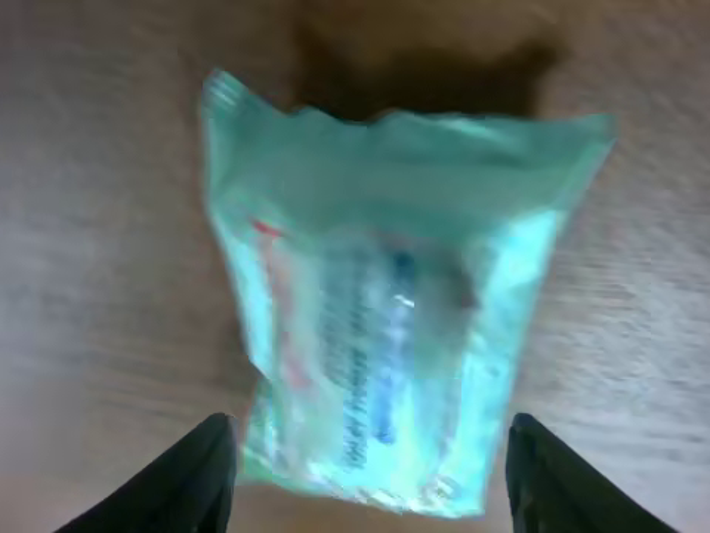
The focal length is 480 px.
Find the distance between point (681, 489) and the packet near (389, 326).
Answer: 0.137m
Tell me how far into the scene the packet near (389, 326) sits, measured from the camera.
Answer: 0.094m
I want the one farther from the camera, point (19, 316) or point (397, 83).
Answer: point (19, 316)
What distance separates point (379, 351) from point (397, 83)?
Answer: 0.059m
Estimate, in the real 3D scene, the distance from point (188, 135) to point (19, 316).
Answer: 0.101m
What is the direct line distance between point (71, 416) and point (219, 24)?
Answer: 0.167m
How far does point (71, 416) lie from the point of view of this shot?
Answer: 0.194m
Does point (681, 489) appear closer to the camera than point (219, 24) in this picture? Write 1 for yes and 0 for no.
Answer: 0
